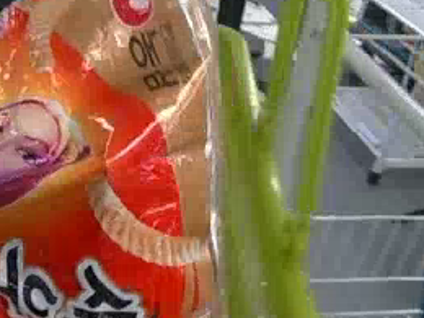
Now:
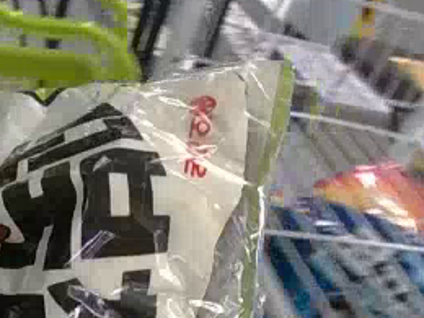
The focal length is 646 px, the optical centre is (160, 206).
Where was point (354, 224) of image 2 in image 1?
out of view
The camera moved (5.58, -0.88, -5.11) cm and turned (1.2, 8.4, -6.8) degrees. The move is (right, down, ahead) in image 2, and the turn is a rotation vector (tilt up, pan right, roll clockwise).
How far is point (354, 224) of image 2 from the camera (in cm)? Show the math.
In image 1: out of view, so can't triangulate
Estimated depth ≈ 48.8 cm
